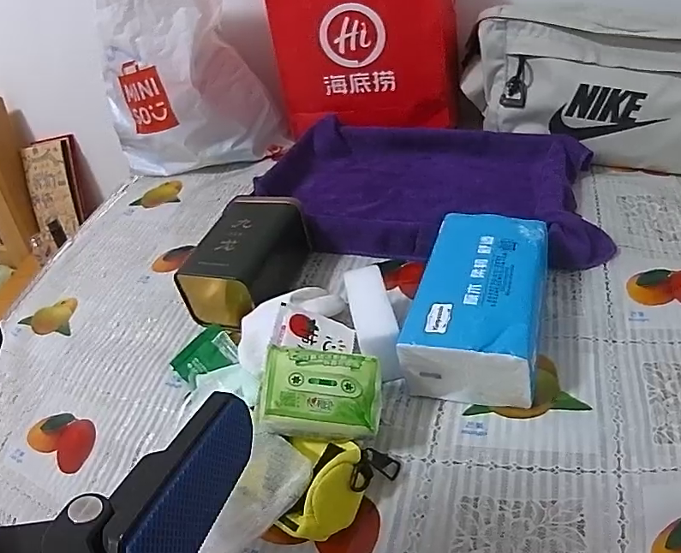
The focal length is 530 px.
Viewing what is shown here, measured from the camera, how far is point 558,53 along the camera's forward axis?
531mm

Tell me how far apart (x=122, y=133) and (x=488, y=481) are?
0.676 meters

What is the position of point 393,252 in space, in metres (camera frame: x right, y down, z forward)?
(0.050, -0.022, 0.496)

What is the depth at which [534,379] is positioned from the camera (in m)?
0.331

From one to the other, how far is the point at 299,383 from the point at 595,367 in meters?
0.215

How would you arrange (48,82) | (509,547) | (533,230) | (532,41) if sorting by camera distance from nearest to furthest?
(509,547) < (533,230) < (532,41) < (48,82)

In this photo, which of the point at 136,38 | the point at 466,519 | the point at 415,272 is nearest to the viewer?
the point at 466,519

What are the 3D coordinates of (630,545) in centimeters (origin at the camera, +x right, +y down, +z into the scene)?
(15.6, 16.1, 24.3)

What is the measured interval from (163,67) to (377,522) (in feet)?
1.857

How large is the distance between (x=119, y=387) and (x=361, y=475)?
245 mm

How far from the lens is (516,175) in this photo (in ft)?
1.869

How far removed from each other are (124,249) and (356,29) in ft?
1.279

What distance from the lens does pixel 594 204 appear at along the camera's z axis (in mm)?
508

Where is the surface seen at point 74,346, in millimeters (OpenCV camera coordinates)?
(-277, 72, 490)

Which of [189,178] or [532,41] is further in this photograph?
[189,178]

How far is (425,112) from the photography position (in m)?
0.649

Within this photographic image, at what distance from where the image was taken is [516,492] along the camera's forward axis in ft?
0.963

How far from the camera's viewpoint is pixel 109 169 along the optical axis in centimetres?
100.8

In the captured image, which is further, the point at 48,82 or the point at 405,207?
the point at 48,82

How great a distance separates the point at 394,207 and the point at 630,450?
0.353 meters

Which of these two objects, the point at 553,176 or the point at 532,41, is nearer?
the point at 553,176

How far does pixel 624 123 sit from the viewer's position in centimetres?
51.9

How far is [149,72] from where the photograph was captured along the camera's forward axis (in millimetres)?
613
